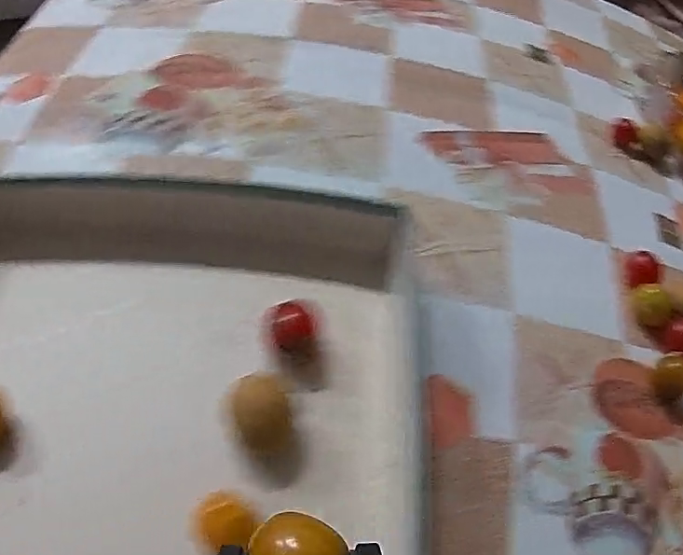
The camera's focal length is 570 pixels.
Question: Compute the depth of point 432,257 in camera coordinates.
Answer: 274 mm

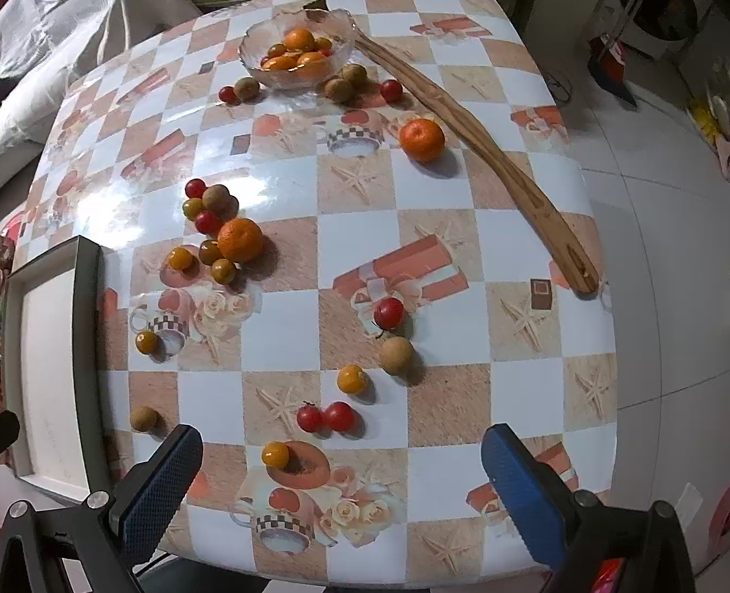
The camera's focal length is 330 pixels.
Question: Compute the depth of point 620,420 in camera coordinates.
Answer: 714 mm

